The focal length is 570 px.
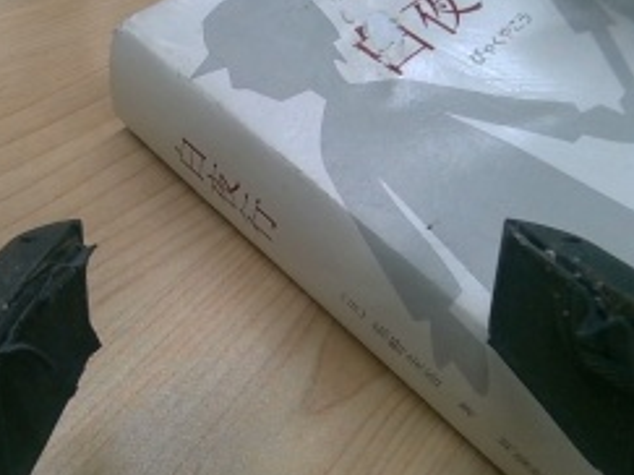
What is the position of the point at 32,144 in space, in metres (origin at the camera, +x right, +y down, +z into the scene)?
(-0.090, -0.029, 0.168)

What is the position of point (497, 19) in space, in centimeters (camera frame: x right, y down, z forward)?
(5.0, -6.1, 16.7)

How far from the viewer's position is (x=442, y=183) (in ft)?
0.458

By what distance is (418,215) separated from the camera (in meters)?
0.134

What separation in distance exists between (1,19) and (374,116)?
0.508 ft

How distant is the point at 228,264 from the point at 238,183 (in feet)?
0.087

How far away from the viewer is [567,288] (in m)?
0.080

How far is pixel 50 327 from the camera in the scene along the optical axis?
0.240 feet

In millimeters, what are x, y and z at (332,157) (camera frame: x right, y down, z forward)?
(3, -19, 139)

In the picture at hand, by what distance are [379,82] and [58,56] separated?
0.399 feet

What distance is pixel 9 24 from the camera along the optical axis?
0.654 ft

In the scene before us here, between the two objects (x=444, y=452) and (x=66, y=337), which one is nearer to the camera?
(x=66, y=337)

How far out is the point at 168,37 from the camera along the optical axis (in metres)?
0.152

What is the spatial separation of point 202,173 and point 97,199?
1.38 inches

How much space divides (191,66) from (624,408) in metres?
0.121

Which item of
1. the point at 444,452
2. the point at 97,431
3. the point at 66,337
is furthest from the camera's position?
the point at 444,452

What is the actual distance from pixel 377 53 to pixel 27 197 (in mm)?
108

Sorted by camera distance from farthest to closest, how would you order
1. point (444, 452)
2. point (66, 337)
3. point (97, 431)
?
1. point (444, 452)
2. point (97, 431)
3. point (66, 337)

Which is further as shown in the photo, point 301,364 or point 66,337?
point 301,364

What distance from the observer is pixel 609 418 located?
7.6cm

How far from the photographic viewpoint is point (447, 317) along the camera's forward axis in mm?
126

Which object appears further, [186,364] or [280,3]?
[280,3]

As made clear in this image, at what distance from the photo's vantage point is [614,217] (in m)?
0.128
